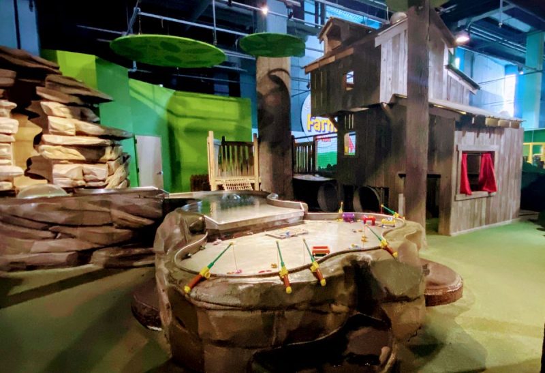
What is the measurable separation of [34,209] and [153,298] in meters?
3.15

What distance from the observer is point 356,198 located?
886 cm

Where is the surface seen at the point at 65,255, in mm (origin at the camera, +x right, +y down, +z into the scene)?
(-3821, 1267, 5348)

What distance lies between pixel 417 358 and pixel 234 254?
208 centimetres

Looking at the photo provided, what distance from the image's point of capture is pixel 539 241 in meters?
6.61

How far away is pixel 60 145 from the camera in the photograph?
599 cm

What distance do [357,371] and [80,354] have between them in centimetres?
285

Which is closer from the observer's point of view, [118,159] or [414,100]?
[414,100]

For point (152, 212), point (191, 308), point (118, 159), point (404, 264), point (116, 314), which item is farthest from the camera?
point (118, 159)

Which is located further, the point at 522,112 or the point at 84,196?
the point at 522,112

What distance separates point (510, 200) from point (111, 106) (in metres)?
11.8

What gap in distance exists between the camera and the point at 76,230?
543 centimetres

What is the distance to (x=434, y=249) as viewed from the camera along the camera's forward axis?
20.2ft

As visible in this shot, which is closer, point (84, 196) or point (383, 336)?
point (383, 336)

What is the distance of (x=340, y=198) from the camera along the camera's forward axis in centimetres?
933

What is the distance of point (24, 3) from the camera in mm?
6266

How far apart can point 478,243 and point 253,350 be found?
638cm

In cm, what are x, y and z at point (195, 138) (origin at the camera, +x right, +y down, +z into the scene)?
(-305, -192, 1155)

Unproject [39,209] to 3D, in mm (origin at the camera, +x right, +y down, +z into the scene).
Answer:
(-4166, 403, 5199)

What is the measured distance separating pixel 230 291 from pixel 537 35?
1968 centimetres

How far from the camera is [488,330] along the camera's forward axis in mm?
3307

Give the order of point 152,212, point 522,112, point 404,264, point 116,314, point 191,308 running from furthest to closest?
point 522,112, point 152,212, point 116,314, point 404,264, point 191,308

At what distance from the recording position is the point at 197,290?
2.25m
